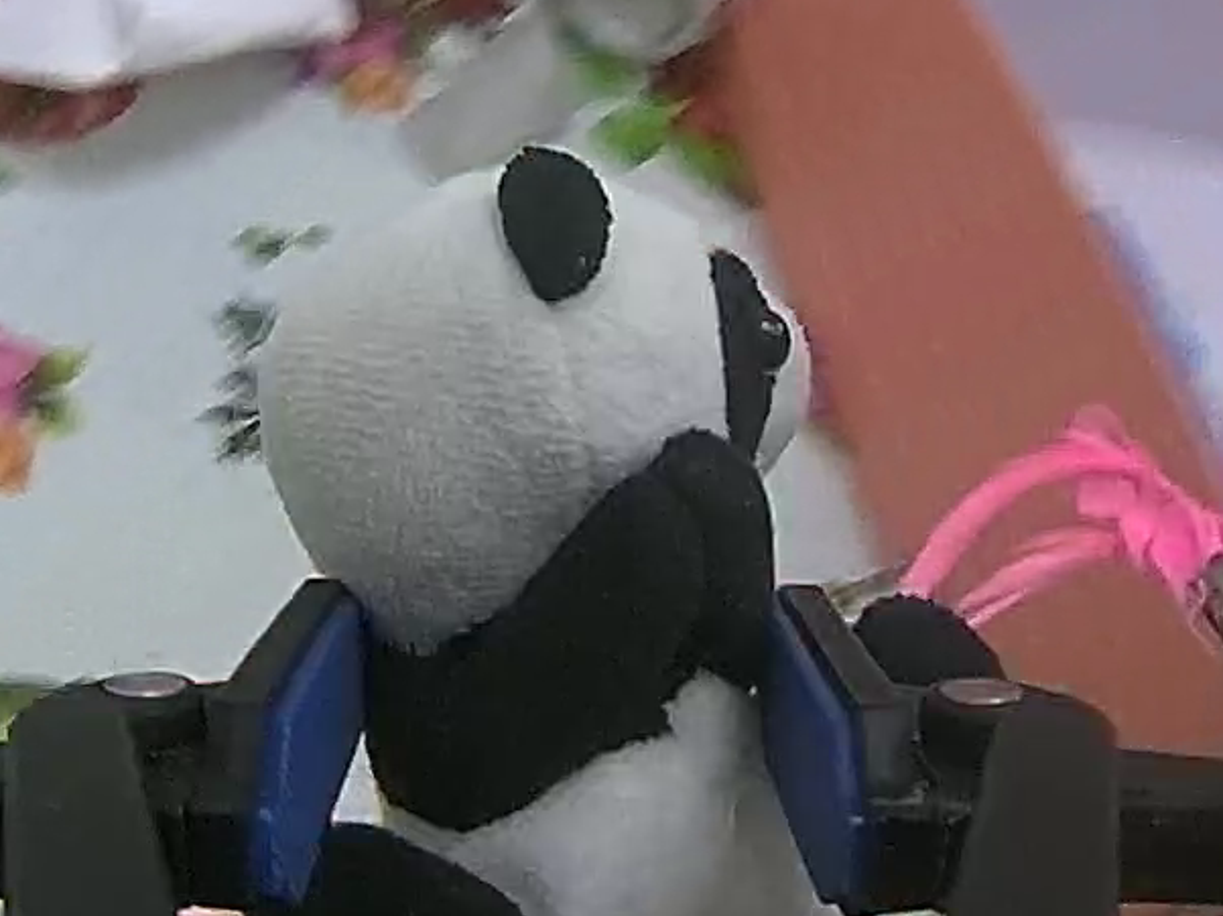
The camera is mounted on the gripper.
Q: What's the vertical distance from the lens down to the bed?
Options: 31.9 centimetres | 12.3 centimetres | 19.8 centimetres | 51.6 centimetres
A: 31.9 centimetres
